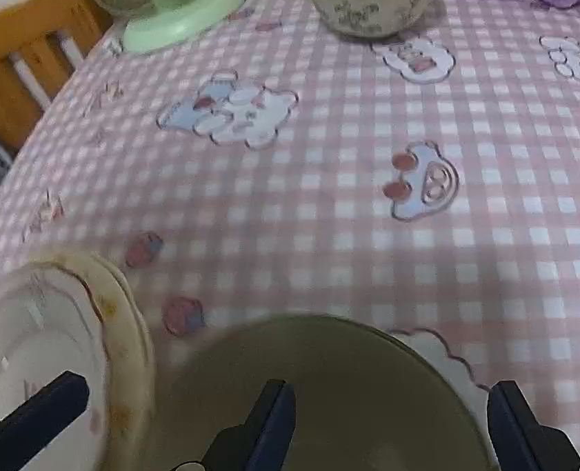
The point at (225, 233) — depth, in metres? 0.28 m
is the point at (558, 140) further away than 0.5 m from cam no
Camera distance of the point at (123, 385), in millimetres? 191 mm
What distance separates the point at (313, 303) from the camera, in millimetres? 237 mm
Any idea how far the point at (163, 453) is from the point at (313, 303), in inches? 5 in
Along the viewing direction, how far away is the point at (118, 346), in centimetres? 20 cm
